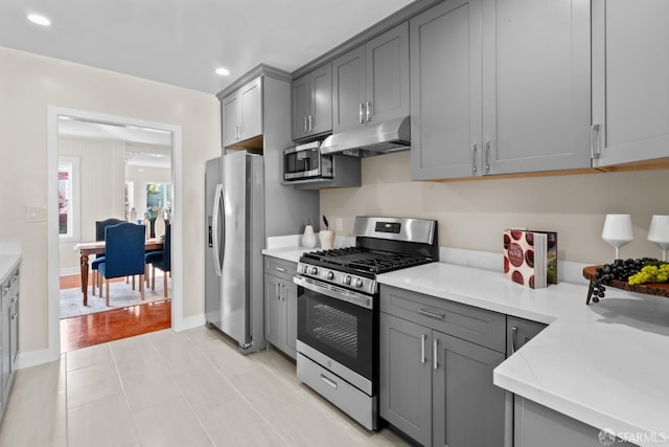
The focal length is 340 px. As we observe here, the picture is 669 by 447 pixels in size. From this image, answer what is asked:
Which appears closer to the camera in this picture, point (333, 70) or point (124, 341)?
point (333, 70)

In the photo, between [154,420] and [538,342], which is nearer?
[538,342]

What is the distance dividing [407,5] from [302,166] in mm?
1381

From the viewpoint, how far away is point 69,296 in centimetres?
481

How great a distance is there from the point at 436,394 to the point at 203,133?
3328 mm

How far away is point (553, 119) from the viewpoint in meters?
1.52

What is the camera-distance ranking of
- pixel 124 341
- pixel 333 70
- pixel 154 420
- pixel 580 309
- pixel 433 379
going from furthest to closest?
pixel 124 341 > pixel 333 70 > pixel 154 420 > pixel 433 379 > pixel 580 309

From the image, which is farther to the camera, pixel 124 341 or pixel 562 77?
pixel 124 341

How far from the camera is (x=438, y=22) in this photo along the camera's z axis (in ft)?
6.39

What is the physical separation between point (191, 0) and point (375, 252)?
2058 millimetres

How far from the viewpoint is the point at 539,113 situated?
1.56 meters

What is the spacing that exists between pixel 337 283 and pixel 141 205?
27.6ft

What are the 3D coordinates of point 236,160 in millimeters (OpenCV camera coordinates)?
(-865, -555, 2982)

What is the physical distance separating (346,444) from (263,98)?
268 centimetres

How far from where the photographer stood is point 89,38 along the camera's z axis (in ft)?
8.25

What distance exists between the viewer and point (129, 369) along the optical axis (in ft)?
8.83

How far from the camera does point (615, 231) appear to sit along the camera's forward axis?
1.44 m

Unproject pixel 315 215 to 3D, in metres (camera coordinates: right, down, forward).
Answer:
(-0.19, -0.08, 3.36)

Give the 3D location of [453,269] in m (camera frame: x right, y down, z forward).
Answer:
(0.72, 0.28, 2.05)

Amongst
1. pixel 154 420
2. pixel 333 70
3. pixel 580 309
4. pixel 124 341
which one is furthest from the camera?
pixel 124 341

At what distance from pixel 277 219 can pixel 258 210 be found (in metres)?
0.20

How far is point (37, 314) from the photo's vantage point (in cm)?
283

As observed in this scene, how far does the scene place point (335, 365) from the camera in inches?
83.7
